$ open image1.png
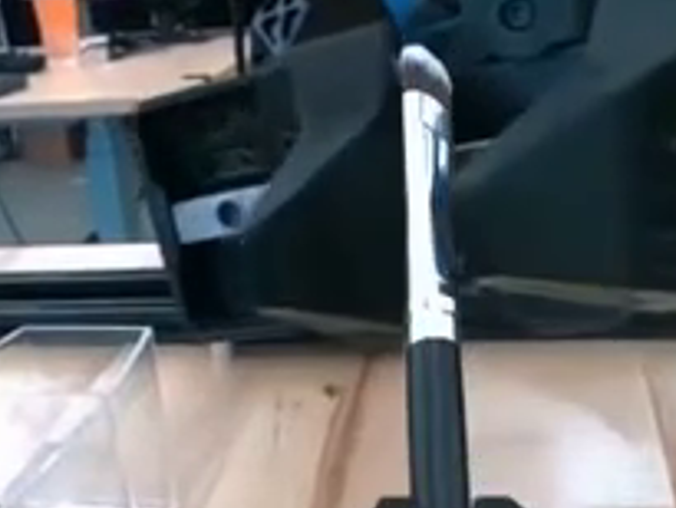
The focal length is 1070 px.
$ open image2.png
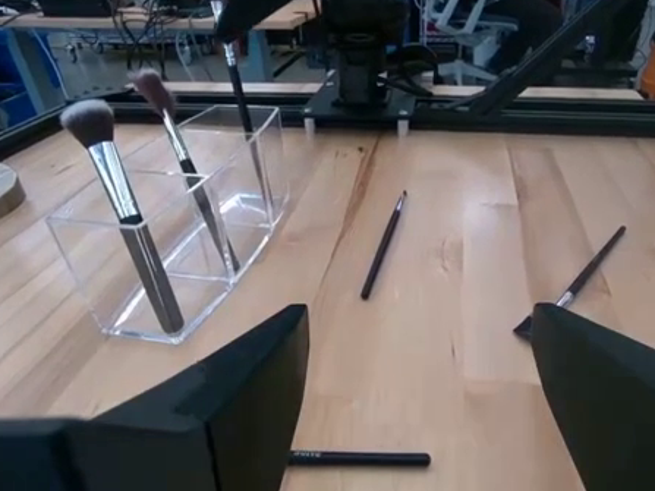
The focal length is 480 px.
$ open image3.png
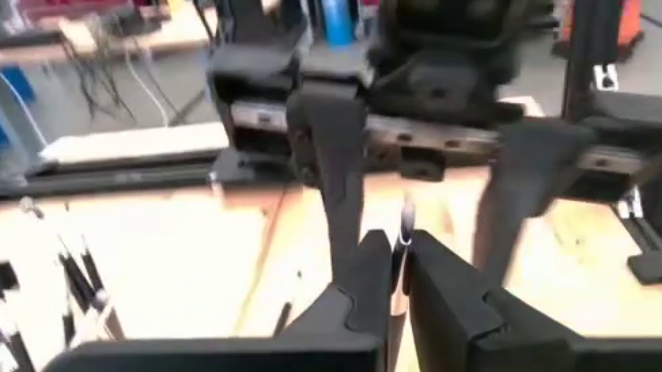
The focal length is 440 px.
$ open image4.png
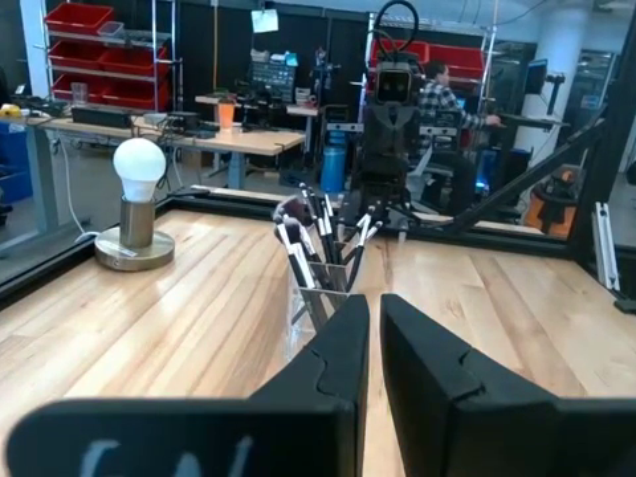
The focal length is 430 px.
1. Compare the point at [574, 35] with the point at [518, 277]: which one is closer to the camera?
the point at [518, 277]
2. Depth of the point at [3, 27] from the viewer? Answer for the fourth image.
~428.3 cm
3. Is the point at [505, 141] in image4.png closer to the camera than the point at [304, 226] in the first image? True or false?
false
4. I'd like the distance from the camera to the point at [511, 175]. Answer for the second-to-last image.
~15.5 cm
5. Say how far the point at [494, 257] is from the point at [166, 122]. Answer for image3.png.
~254.1 cm
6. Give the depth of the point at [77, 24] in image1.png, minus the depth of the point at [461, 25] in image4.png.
-180.0 cm
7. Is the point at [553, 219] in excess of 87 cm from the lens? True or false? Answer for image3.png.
false
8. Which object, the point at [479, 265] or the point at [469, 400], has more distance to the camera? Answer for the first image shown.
the point at [469, 400]
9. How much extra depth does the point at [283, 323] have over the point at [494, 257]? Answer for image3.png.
~20.2 cm
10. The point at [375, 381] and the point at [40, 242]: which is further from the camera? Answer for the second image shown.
the point at [40, 242]
